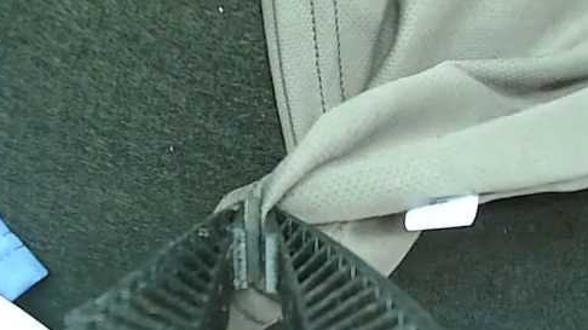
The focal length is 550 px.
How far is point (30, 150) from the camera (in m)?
0.17
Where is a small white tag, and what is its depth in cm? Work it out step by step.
Pixel: (442, 214)
Edge pixels: (404, 218), (476, 209)
Span in pixels = √((476 - 404)² + (218 - 209)²) = 73 px
True span ≈ 2.0 cm
Distance = focal length × true span / span in pixels = 550 × 2.0 / 73 = 15.1 cm
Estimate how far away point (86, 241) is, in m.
0.18
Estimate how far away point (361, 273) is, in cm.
10.4
